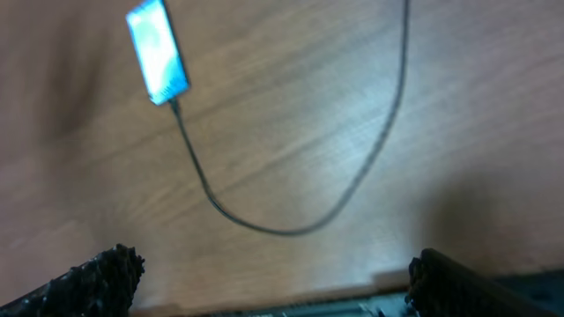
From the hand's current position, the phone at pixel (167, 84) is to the left.
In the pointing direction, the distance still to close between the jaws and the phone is 37.3 centimetres.
